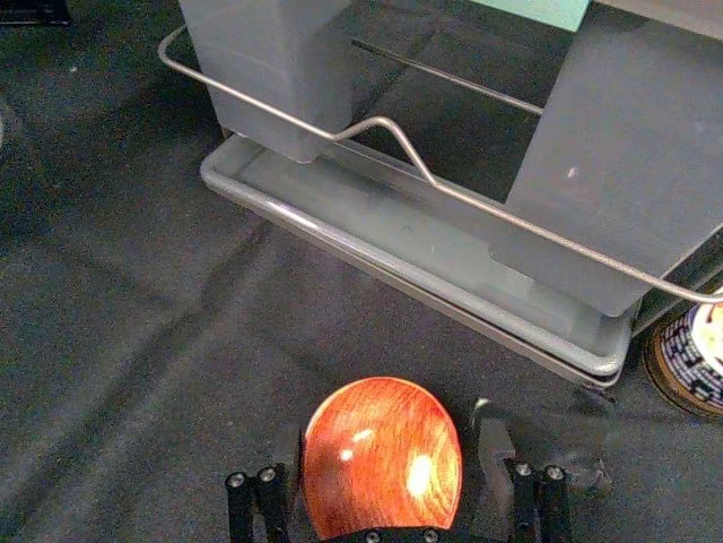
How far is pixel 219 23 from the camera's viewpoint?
0.171 m

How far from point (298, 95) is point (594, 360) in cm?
16.8

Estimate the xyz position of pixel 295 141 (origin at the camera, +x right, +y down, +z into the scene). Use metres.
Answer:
(-0.030, -0.059, 0.202)

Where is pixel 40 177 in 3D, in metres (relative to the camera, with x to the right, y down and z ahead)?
(-0.193, -0.057, 0.265)

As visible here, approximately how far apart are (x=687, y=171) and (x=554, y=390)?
0.119 meters

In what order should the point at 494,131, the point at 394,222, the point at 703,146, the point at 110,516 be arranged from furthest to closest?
the point at 494,131
the point at 394,222
the point at 110,516
the point at 703,146

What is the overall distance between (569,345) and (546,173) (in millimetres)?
90

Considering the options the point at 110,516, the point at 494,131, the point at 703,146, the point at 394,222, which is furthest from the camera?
the point at 494,131

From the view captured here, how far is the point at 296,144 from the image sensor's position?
8.02 inches

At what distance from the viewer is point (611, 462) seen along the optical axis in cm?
18.9

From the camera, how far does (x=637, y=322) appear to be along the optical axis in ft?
0.651

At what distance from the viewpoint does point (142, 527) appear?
0.174m

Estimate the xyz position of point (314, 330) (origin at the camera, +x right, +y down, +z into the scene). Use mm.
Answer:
(-22, 28, 217)

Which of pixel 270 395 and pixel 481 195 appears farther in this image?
pixel 481 195

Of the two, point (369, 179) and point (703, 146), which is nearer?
point (703, 146)

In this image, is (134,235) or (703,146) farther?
(134,235)

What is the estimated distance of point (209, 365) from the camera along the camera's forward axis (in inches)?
8.13

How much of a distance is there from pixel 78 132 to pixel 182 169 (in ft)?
0.259

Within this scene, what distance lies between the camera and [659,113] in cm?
11.0

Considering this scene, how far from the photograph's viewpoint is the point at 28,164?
0.270 m

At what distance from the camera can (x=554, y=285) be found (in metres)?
0.183

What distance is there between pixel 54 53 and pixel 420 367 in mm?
340

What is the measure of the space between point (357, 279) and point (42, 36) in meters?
0.310
